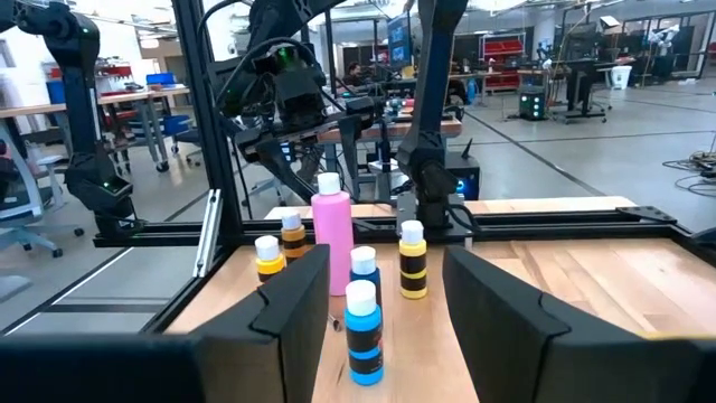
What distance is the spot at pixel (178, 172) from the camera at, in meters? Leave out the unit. 4.45
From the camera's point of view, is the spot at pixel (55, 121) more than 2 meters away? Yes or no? Yes.
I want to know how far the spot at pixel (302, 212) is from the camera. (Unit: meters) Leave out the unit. 0.79
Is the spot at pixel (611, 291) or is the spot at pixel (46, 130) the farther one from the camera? spot at pixel (46, 130)
